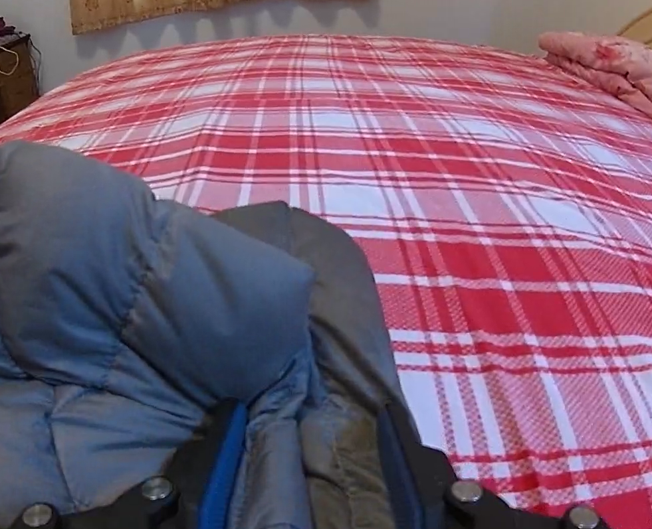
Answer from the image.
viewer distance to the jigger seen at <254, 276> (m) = Not in the image
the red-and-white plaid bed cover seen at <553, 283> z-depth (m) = 0.22
